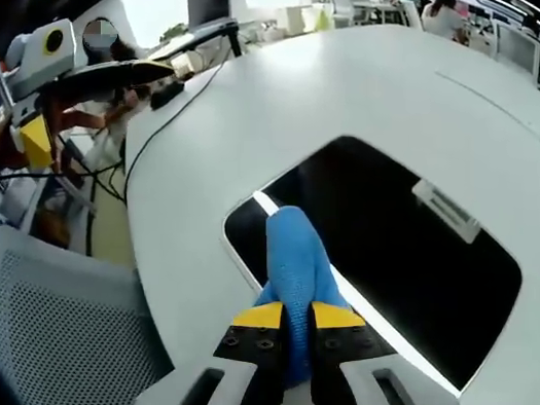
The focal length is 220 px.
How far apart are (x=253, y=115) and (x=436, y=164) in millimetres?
234

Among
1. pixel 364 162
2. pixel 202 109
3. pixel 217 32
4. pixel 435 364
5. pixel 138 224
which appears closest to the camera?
pixel 435 364

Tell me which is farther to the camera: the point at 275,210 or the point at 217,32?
the point at 217,32

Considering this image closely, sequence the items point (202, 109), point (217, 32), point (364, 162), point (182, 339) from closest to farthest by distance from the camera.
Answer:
point (182, 339)
point (364, 162)
point (202, 109)
point (217, 32)

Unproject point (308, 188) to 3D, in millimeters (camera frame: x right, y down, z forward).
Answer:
(32, -12, 181)

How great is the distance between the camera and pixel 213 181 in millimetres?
222

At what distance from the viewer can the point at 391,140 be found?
7.79 inches

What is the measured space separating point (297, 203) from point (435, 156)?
15.3cm

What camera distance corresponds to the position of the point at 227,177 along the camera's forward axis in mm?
220

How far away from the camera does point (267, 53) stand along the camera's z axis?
1.601ft

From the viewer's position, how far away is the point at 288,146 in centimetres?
22.5

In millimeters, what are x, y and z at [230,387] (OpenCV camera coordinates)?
(-13, 54, 47)

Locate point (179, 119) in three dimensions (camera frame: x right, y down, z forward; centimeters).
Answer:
(-16.5, -14.9, 35.0)

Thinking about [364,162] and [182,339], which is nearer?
[182,339]

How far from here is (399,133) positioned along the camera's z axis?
0.662 feet

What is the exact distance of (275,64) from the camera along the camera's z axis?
16.20 inches

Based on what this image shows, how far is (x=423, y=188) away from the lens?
0.151 m

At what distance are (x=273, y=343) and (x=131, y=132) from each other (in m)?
0.516

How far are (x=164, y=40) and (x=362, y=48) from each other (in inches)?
101.03

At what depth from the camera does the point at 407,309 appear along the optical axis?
0.105m

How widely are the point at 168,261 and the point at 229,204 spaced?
79 millimetres

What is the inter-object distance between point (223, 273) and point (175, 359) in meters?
0.084
